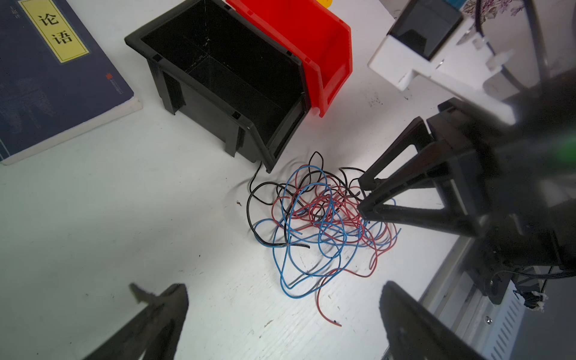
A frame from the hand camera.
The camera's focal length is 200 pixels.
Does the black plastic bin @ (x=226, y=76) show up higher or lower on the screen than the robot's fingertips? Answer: higher
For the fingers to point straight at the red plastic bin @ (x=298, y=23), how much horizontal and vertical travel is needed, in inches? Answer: right by 0.9 / up by 5.9
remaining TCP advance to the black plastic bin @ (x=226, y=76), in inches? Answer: 10.5
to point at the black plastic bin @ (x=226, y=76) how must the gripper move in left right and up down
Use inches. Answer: left by 3.3 / up by 3.0
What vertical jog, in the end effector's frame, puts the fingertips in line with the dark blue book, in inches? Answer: up by 2.6
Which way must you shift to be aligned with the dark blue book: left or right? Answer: left
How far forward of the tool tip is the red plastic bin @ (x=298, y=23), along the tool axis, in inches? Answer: 13.1
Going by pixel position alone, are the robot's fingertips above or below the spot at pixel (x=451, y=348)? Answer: above
